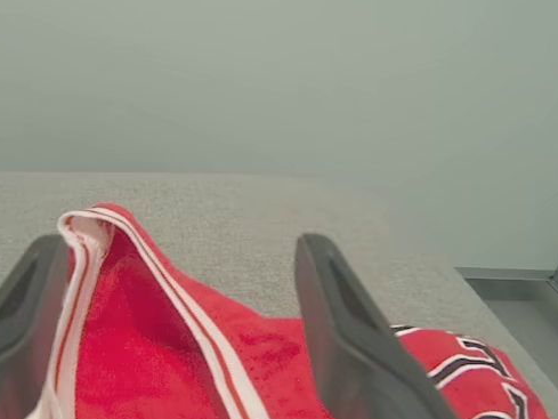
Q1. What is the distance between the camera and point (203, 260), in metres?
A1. 0.300 m

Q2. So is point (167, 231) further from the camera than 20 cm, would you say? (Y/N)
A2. Y

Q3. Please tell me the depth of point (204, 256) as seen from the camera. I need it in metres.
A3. 0.305 m

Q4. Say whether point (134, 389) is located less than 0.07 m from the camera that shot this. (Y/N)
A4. N

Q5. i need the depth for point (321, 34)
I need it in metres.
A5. 0.634 m

